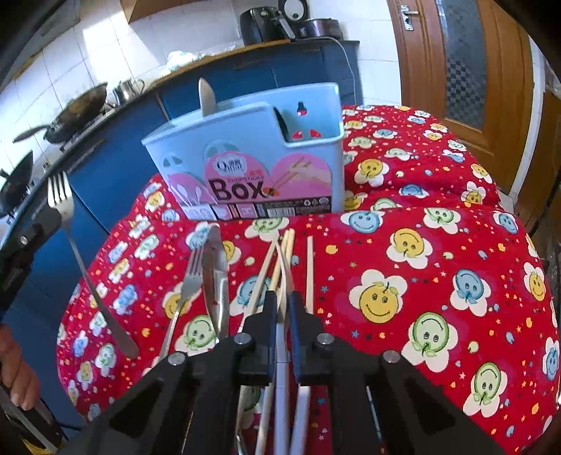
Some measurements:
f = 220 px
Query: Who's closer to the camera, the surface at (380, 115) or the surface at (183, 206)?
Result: the surface at (183, 206)
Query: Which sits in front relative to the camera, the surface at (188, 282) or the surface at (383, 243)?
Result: the surface at (383, 243)
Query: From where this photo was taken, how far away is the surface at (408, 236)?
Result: 15.0 cm
